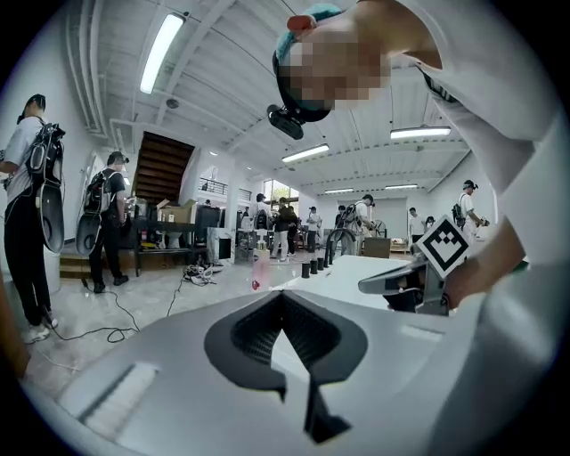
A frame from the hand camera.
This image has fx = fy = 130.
Input: please estimate depth for the surface at (204, 111)
Output: 1.62 metres
Input: Does the gap between the lens and the surface at (210, 253) exceed 4 metres?
Output: no
Input: How far does the camera sit from the surface at (289, 140)?
Output: 2.86 metres
Input: How far is the surface at (189, 216) from me, looking through this camera?
Output: 2.58 metres
Input: Between the surface at (406, 179) and the surface at (168, 280), which is further from where the shot was taken?
Output: the surface at (406, 179)
